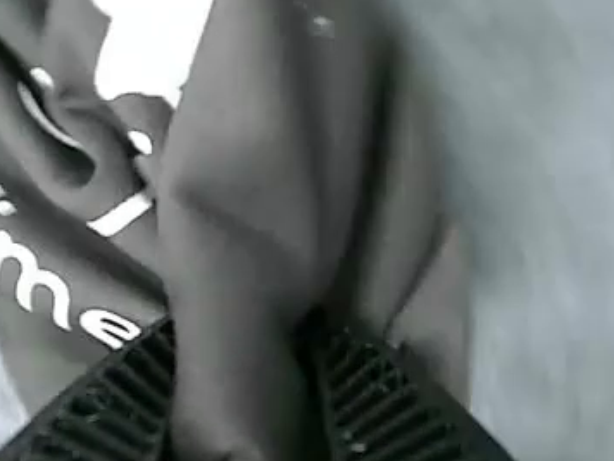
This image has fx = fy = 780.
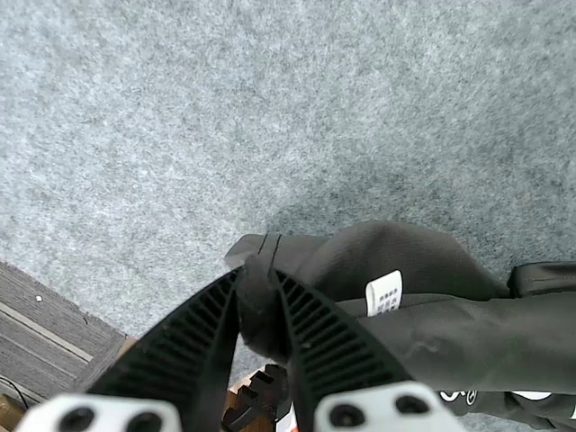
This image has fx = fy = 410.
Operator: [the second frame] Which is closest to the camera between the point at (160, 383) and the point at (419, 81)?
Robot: point at (160, 383)
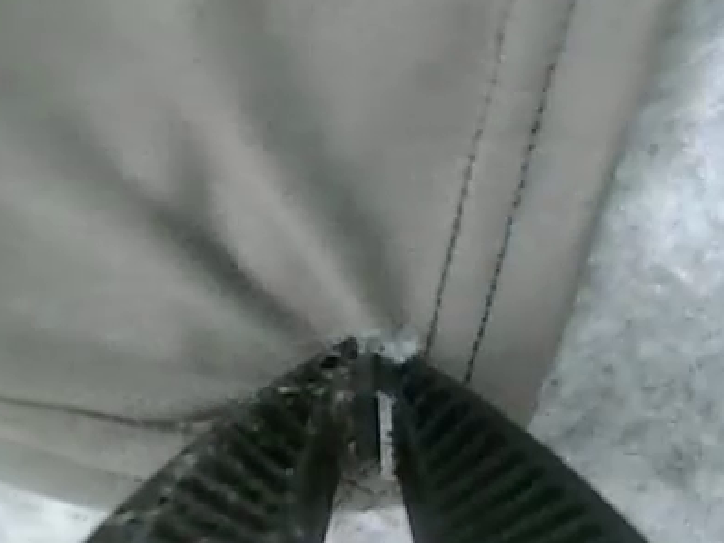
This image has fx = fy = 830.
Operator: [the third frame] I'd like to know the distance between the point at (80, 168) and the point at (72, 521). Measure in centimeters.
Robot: 6
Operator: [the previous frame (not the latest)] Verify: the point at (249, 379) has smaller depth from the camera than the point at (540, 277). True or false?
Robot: false
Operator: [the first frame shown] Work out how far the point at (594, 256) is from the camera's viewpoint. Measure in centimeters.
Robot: 24
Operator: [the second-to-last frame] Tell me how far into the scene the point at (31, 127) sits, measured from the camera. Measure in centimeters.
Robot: 22
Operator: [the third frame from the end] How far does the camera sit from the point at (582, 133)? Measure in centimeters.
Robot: 23
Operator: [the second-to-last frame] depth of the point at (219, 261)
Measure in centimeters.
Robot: 25
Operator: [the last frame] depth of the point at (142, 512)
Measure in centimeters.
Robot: 10
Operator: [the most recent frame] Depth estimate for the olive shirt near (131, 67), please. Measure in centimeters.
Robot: 11
